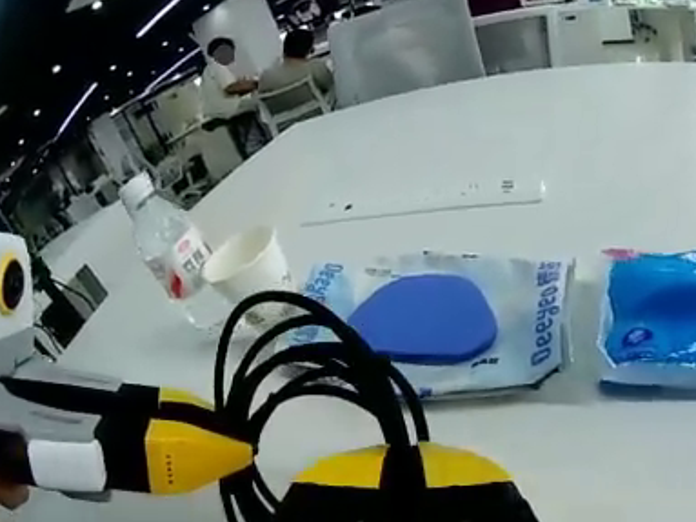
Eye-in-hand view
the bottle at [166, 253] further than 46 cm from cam No
